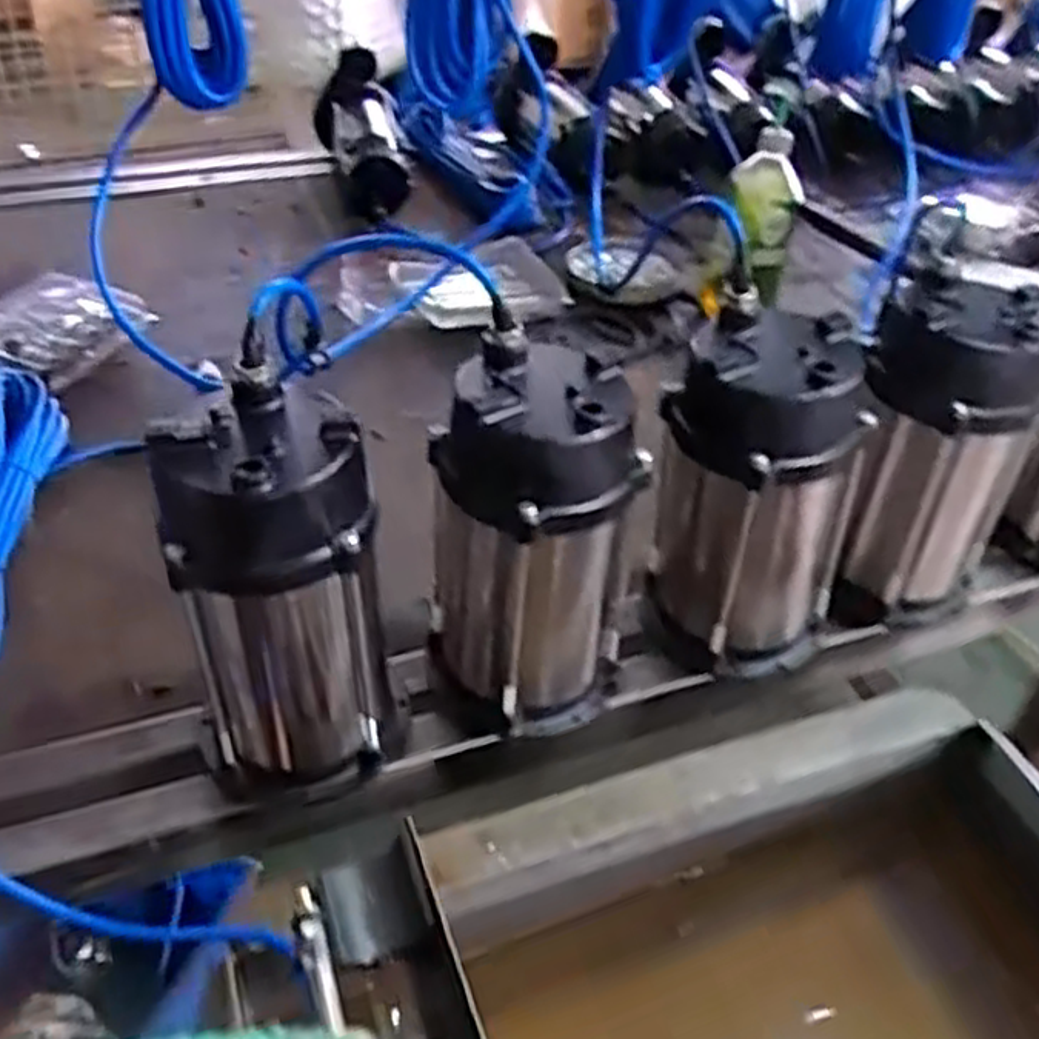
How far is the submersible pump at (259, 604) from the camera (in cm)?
63.3
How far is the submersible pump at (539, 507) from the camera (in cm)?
67.9
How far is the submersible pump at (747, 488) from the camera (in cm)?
72.1
